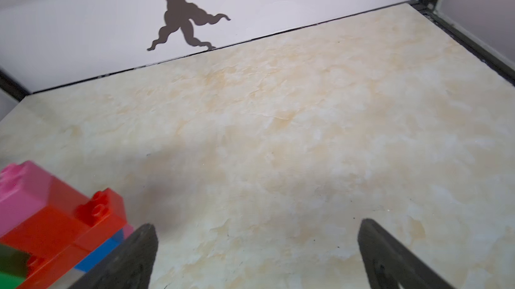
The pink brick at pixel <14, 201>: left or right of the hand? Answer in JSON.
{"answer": "left"}
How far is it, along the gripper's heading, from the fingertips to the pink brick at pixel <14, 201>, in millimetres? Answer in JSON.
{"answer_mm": 31}
